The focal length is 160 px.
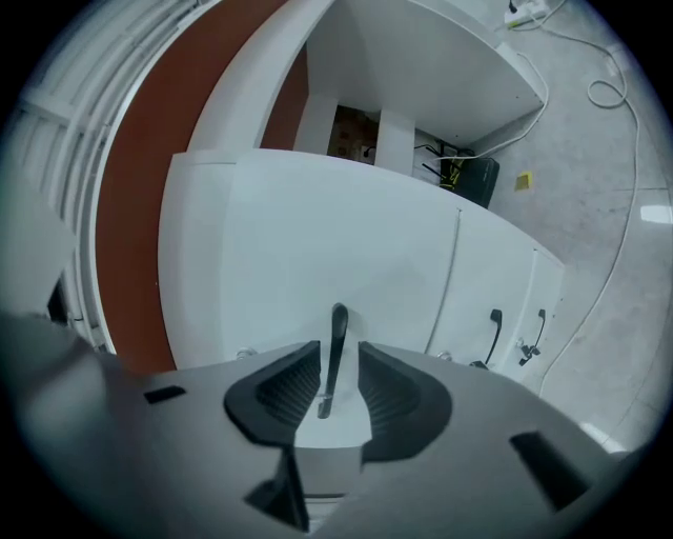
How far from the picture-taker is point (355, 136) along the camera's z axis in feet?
1.964

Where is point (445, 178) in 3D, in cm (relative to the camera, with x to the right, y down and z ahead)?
(45.6, -37.6, 54.6)

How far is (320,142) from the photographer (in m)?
0.505

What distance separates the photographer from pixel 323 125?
48.3 cm

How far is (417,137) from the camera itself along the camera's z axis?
50.4cm

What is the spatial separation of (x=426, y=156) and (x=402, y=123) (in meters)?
0.163

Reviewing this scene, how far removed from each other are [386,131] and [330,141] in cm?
25.6

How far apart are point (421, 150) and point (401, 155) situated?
0.140 meters

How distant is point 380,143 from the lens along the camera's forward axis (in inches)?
18.53

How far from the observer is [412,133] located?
1.526ft

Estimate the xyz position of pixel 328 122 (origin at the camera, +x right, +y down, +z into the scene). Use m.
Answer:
(-0.034, -0.550, 0.482)

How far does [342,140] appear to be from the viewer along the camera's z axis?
1.965 ft

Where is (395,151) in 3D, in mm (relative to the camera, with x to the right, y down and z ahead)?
(208, -414, 475)

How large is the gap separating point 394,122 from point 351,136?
212 millimetres

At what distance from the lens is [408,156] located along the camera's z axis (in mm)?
478

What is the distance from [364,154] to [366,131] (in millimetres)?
129

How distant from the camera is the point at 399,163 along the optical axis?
19.02 inches
